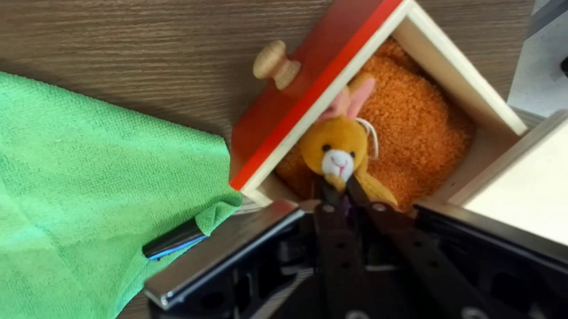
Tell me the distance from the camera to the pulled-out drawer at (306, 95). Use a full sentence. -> The pulled-out drawer at (306, 95) appears at a camera distance of 15.6 cm.
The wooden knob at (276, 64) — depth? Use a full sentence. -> The distance from the camera to the wooden knob at (276, 64) is 18.8 cm.
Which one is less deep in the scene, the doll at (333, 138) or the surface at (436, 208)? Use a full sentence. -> Between the surface at (436, 208) and the doll at (333, 138), the nearer to the camera turns out to be the surface at (436, 208).
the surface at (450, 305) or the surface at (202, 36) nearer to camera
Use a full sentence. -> Comparing the surface at (450, 305) with the surface at (202, 36), the nearer to the camera is the surface at (450, 305).
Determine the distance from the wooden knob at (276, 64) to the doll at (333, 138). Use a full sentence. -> The segment joining the wooden knob at (276, 64) and the doll at (333, 138) has a length of 5.6 cm.
